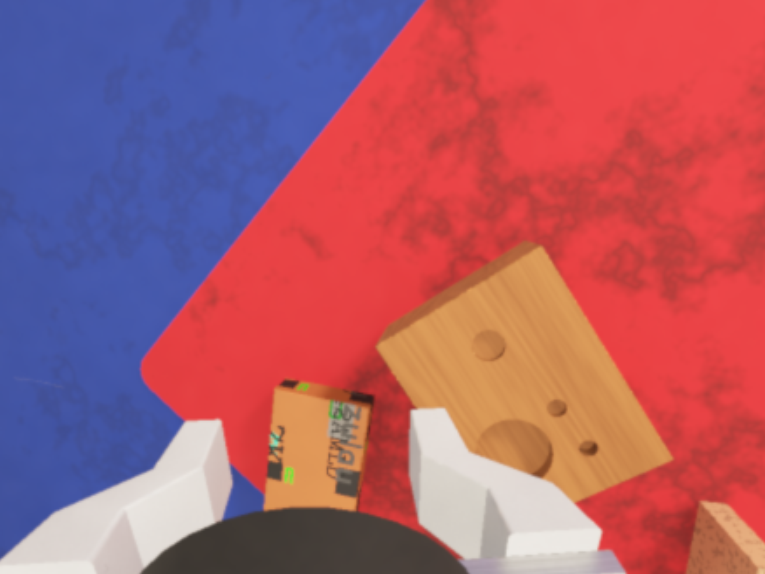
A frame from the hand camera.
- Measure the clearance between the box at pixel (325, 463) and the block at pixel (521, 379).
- About 3.0 centimeters
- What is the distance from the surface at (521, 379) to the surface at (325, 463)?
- About 12.6 centimeters
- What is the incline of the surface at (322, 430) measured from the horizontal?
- About 0°
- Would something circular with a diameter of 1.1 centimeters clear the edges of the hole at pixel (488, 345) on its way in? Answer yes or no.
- Yes
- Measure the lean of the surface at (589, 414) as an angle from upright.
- About 90°
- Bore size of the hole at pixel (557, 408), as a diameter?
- About 0.9 centimeters
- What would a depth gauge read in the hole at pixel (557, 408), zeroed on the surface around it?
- About 0.4 centimeters
